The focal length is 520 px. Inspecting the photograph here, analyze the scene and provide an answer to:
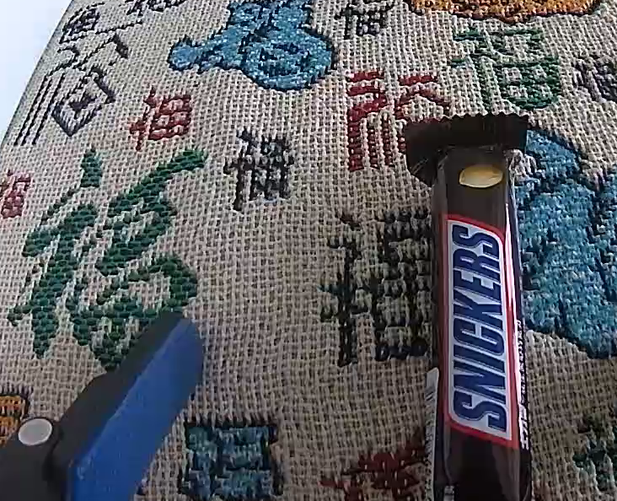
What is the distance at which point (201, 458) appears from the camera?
0.356 ft

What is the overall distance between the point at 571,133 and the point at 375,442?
98 mm

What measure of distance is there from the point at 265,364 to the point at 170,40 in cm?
12.6

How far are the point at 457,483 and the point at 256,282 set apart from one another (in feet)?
0.218

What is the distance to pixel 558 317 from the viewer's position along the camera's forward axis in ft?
0.353

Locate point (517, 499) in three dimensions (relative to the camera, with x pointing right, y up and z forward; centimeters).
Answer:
(3.3, -4.5, 7.8)

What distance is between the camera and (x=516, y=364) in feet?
0.293

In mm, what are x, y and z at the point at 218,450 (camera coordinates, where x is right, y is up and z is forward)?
(-21, -44, 109)

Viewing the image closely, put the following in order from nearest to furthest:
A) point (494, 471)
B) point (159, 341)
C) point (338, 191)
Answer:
point (494, 471), point (159, 341), point (338, 191)

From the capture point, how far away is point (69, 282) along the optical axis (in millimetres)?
136

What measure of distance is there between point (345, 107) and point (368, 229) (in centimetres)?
4.2

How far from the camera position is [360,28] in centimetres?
16.4

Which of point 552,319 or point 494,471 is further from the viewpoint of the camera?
point 552,319

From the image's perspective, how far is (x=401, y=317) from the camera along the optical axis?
0.116 m

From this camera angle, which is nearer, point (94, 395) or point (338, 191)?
point (94, 395)

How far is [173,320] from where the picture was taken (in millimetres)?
111

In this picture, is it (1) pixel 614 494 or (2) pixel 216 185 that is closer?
(1) pixel 614 494

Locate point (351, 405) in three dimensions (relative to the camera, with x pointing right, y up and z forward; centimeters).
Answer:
(0.8, -3.3, 10.9)

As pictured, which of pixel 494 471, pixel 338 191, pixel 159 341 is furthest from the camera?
pixel 338 191

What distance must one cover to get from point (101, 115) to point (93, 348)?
0.081m

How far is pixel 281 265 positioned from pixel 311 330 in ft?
0.061

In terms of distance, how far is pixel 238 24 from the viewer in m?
0.175

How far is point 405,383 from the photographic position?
108 mm
